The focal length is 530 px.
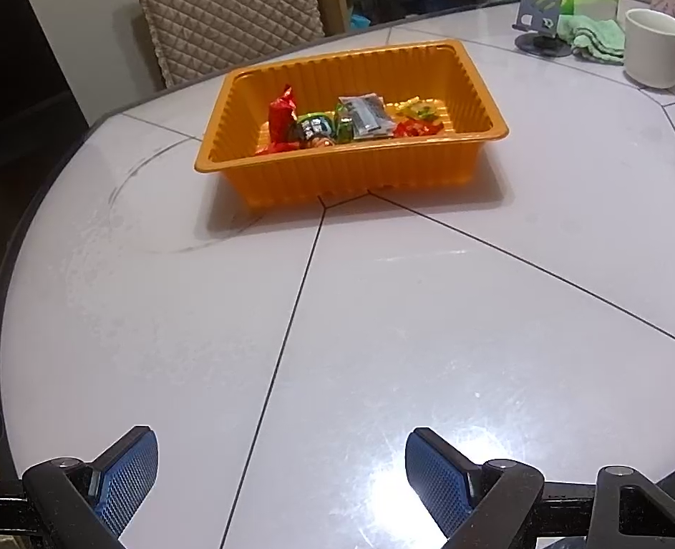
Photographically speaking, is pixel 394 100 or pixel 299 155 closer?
pixel 299 155

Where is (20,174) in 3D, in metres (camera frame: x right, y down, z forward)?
(-1.523, -0.514, 2.245)

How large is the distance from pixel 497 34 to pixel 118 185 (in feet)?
1.914

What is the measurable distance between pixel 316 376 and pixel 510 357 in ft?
0.457

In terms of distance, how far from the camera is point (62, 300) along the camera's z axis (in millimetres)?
474

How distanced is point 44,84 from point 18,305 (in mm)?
2836

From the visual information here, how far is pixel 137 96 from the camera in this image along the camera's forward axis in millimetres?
1543

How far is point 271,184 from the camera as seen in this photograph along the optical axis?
0.493 metres

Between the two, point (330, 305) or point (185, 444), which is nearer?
point (185, 444)

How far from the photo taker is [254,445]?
0.345 metres

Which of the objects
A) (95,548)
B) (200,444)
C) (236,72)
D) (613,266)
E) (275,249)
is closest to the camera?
(95,548)

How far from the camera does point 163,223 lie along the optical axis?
529mm

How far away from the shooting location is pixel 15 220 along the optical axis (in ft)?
6.470

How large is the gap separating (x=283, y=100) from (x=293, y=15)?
841mm

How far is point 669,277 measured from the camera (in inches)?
15.14

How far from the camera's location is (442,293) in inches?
16.23

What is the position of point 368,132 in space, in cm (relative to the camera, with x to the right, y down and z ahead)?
(3.4, -14.6, 54.1)

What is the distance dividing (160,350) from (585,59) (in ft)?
2.170

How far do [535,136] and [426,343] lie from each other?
29.4 cm

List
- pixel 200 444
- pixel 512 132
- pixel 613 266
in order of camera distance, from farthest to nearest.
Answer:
pixel 512 132 > pixel 613 266 > pixel 200 444

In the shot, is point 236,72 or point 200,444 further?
point 236,72

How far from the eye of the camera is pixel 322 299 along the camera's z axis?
425 millimetres

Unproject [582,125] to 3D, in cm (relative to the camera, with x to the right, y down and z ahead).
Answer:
(27.7, -16.8, 54.1)
